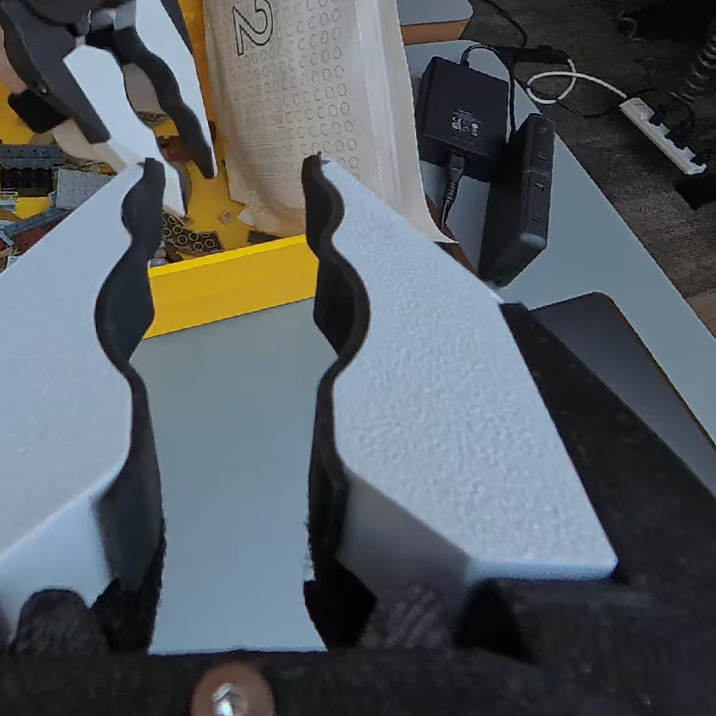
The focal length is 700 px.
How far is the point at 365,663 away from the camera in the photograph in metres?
0.06

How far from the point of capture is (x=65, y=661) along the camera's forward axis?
5.6 centimetres

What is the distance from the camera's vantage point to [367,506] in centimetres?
7.5

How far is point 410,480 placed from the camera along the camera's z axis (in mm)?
76

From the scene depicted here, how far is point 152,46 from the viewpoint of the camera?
299 mm

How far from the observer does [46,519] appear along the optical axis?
0.07 m

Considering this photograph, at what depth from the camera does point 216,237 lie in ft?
1.43

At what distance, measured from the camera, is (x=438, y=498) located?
7.5 cm
